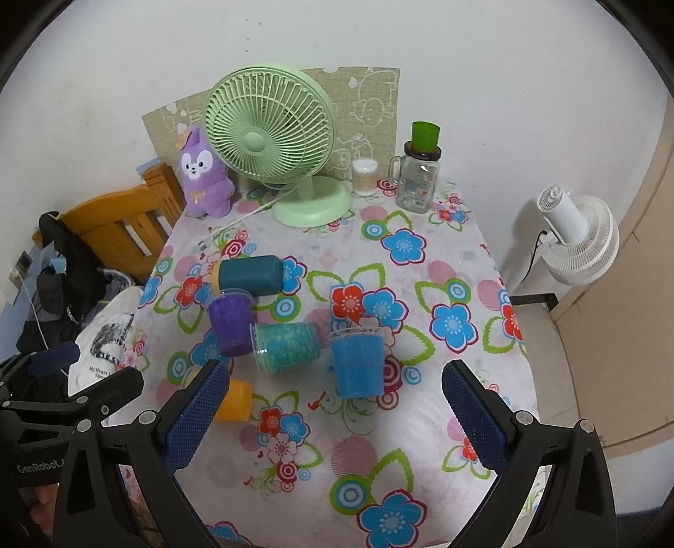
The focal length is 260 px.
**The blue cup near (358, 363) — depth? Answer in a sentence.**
The picture puts the blue cup near (358, 363) at a depth of 28.7 cm.

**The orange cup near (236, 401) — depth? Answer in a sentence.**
The picture puts the orange cup near (236, 401) at a depth of 27.4 cm.

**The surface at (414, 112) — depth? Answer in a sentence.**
The picture puts the surface at (414, 112) at a depth of 45.4 cm.

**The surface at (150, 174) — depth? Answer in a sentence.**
The picture puts the surface at (150, 174) at a depth of 48.4 cm.

